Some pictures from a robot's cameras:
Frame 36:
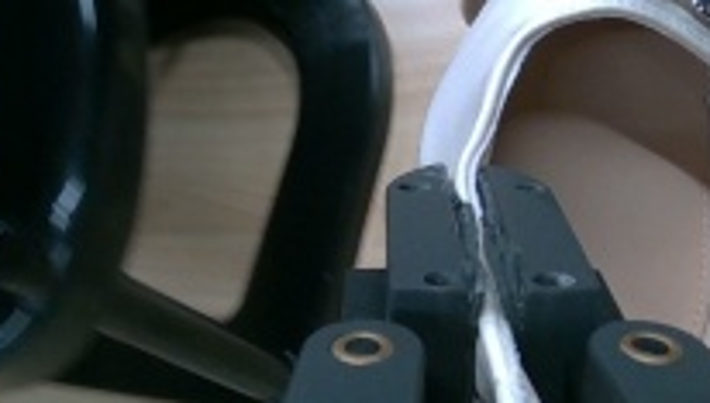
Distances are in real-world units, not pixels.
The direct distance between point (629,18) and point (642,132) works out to 2.7 cm.
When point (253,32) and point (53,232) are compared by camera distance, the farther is point (253,32).
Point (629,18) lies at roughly 16.9 cm from the camera.
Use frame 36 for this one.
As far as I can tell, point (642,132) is 17.4 cm from the camera.
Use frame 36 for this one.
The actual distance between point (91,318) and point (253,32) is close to 21.9 cm.
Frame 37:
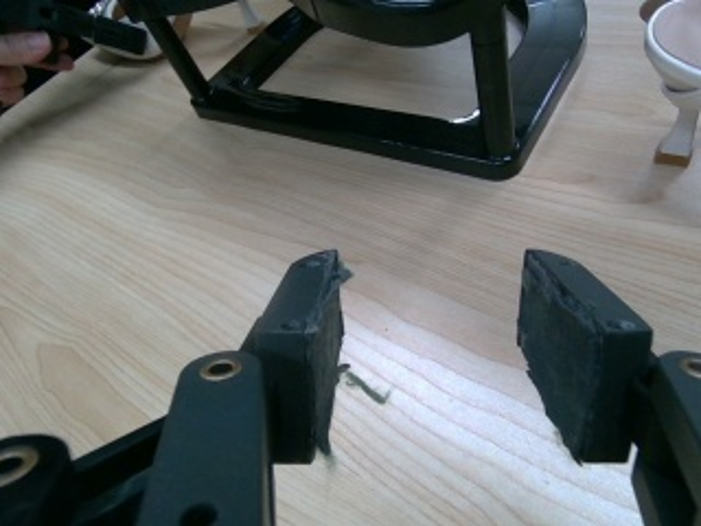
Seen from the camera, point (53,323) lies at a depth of 30.0 cm.
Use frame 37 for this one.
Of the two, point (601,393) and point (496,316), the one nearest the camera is point (601,393).
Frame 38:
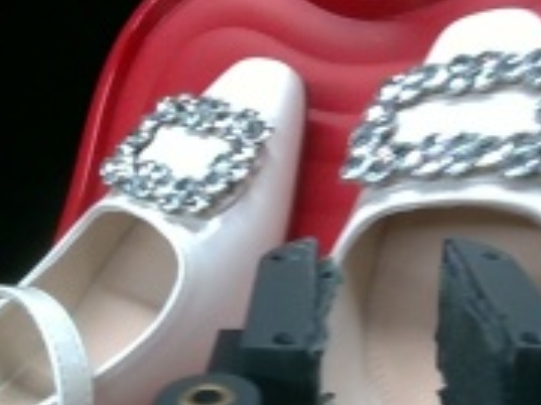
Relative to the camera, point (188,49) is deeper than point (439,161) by 12.7 cm.
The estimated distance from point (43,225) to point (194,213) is 106.1 cm.
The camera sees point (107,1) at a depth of 122.5 cm.
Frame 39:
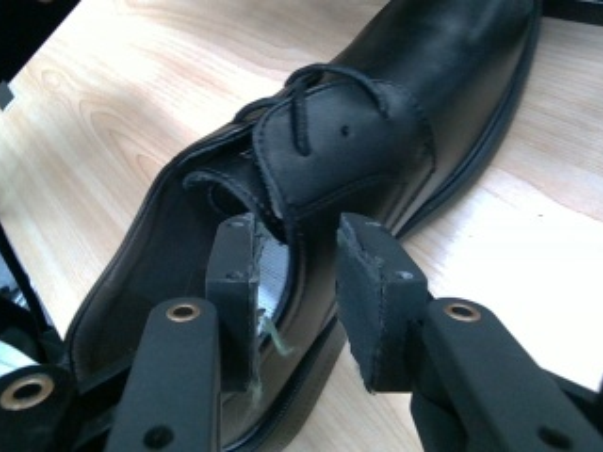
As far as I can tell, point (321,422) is 18.9 cm from the camera.
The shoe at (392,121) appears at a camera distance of 15.2 cm.
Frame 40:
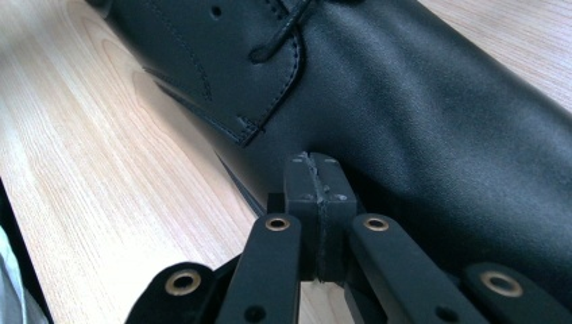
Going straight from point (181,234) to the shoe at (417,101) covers 13.5 cm.
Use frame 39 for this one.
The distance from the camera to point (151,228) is 16.1 cm.
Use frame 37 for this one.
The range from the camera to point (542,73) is 27.4 cm.
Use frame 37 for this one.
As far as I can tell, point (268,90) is 38.2 cm from the camera.
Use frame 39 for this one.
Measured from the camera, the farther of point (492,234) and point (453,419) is point (492,234).
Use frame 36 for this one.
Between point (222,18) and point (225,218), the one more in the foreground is point (225,218).
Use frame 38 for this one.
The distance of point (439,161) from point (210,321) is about 8.0 cm.
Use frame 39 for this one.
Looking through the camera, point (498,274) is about 18.8 cm away.
